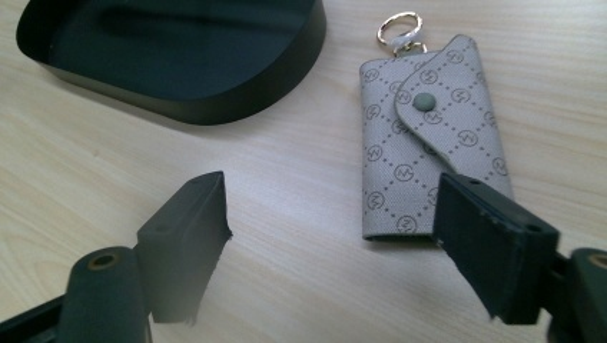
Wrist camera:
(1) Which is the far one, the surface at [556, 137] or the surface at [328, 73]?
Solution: surface at [328, 73]
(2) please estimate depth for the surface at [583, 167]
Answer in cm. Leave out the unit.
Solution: 14.7
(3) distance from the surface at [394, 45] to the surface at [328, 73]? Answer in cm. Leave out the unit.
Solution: 4.4
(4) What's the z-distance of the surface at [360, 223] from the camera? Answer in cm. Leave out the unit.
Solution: 16.1
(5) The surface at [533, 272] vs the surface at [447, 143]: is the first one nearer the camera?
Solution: yes
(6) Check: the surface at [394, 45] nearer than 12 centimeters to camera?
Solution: no
